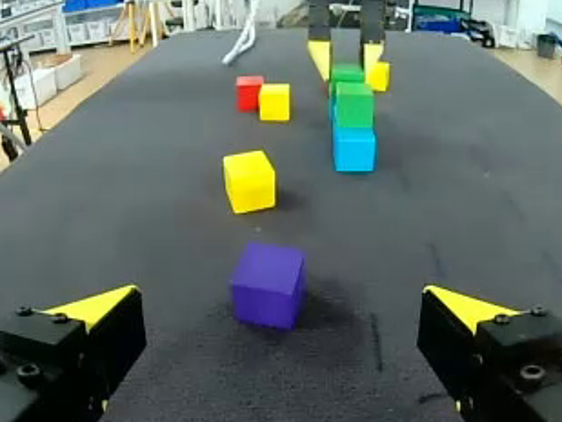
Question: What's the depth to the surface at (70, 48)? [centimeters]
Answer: Around 413.9 centimeters.

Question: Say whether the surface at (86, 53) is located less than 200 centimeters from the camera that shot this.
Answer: No.

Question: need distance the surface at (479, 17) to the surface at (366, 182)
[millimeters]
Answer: Around 4995 millimeters.

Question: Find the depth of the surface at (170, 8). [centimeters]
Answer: Around 362.4 centimeters.

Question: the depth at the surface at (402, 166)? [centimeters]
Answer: Around 31.3 centimeters.

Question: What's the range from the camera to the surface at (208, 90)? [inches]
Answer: Around 18.7 inches.

